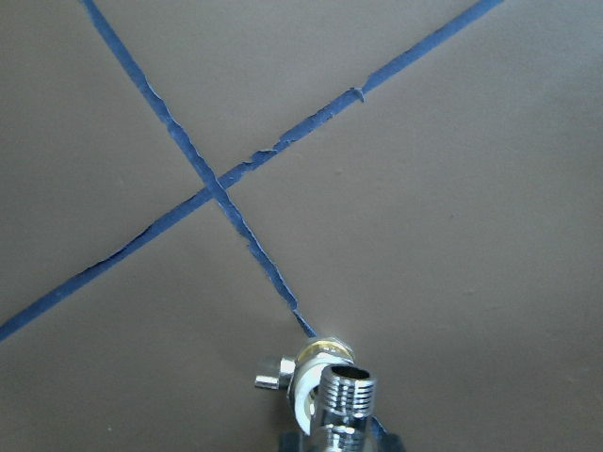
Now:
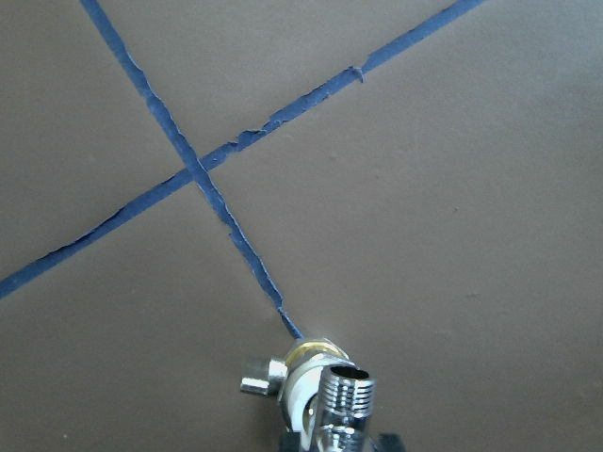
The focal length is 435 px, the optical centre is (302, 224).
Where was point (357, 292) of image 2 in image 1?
[364, 294]
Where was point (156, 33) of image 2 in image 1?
[173, 64]
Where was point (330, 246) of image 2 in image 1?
[338, 253]
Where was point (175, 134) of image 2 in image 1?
[195, 156]
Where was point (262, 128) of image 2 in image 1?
[273, 148]
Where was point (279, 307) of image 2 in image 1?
[294, 309]
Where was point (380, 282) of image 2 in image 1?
[384, 284]
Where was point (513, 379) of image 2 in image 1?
[507, 367]
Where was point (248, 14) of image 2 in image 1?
[256, 43]
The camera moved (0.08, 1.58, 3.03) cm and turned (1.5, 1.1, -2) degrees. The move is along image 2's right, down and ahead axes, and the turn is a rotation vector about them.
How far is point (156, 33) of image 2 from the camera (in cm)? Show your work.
Same point in image 1: (173, 64)
Lens distortion: small
Corrected for the turn = (173, 64) rotated by (-1.5, -1.1, 2) degrees = (171, 71)
Disparity in y = 71 - 33 = 38 px
Pixels from centre = 71 - 224 = -153 px
Depth = (focal length * move down - pixels from centre * move ahead) / disparity = (435 * 1.58 - (-153) * 3.03) / 38 = (687.3 - (-463.59)) / 38 = 1150.89 / 38 = 30.3 cm
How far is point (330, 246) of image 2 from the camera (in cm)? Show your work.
Same point in image 1: (338, 253)
Lens distortion: small
Corrected for the turn = (338, 253) rotated by (-1.5, -1.1, 2) degrees = (328, 266)
Disparity in y = 266 - 246 = 20 px
Pixels from centre = 266 - 224 = 42 px
Depth = (focal length * move down - pixels from centre * move ahead) / disparity = (435 * 1.58 - 42 * 3.03) / 20 = (687.3 - 127.26) / 20 = 560.04 / 20 = 28.0 cm
